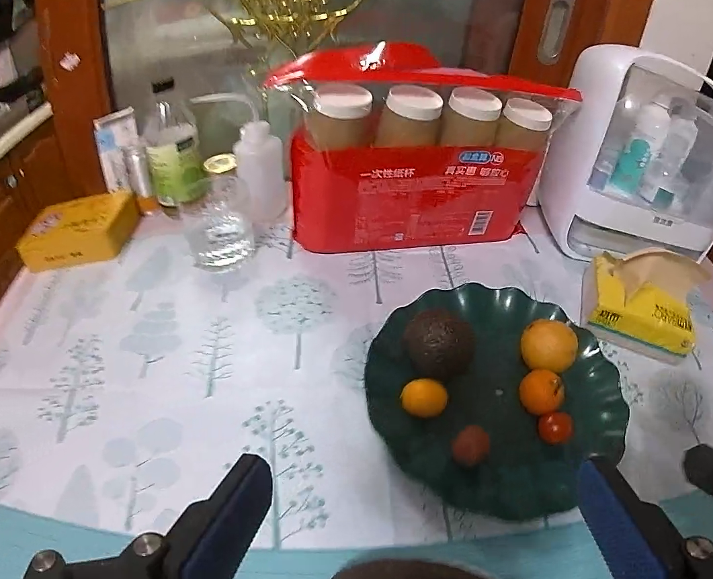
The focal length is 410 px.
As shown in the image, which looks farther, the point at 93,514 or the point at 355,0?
the point at 355,0

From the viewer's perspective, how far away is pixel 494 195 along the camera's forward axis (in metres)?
0.450

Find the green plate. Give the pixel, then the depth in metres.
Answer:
[607, 423], 0.303 metres

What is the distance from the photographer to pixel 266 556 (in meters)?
0.248

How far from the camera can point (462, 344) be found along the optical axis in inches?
13.20

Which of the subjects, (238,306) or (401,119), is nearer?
(401,119)

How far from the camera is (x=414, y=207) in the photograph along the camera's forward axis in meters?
0.448

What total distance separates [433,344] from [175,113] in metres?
0.429

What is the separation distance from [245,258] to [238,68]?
0.988 feet

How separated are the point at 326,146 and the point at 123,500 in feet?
1.173

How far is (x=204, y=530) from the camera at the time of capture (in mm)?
74

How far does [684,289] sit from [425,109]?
35.0cm

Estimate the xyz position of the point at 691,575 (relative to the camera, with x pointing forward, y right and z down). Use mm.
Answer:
(45, 64, 54)

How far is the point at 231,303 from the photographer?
43.1 centimetres

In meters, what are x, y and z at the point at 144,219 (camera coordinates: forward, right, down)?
(0.559, -0.319, -0.113)

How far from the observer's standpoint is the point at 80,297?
0.441 m

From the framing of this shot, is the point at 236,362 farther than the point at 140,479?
Yes

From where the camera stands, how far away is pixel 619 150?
48.4 centimetres
